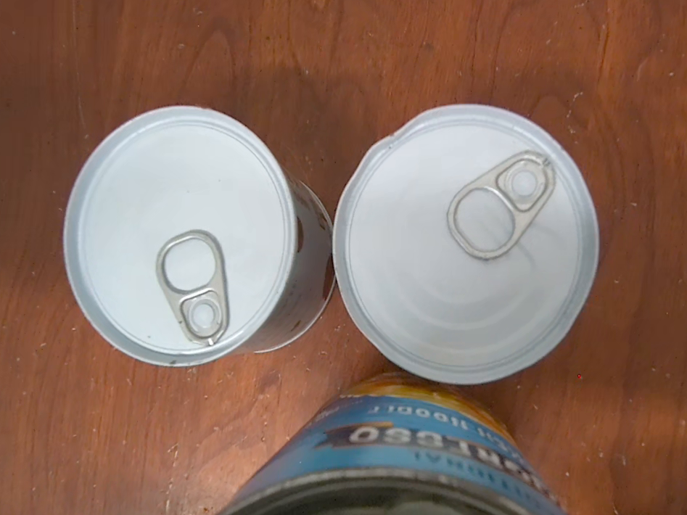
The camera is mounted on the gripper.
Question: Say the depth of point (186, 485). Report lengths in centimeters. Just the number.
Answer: 21.2

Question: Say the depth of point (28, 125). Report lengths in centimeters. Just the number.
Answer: 24.9

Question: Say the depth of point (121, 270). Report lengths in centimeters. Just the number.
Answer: 16.1

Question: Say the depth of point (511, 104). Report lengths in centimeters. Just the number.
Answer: 20.0

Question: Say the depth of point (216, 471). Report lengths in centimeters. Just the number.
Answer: 21.0

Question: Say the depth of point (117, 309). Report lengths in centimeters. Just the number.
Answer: 16.0

